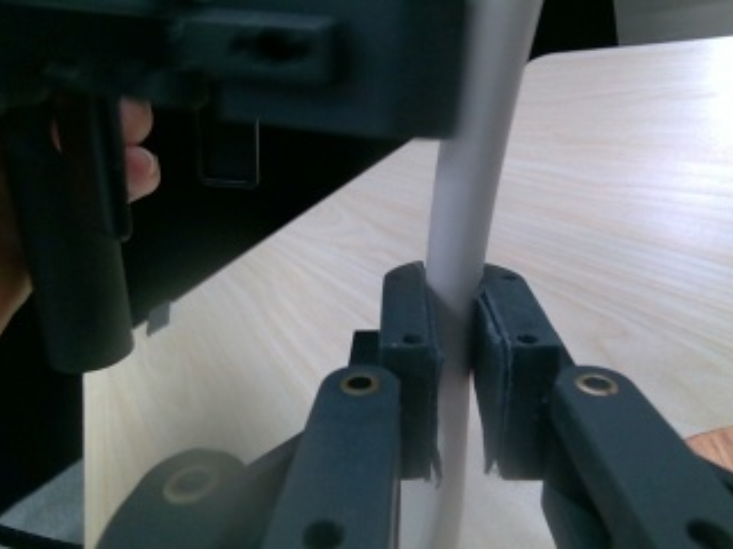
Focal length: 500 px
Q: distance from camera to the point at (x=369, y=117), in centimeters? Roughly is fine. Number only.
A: 8
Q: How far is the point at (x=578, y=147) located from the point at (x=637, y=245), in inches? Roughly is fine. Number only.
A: 6
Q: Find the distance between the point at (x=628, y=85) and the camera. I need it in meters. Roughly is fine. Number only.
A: 0.42
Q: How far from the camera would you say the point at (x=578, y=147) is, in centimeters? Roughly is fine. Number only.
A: 37
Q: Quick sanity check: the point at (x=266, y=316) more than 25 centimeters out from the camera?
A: yes
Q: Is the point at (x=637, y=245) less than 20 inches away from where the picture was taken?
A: yes
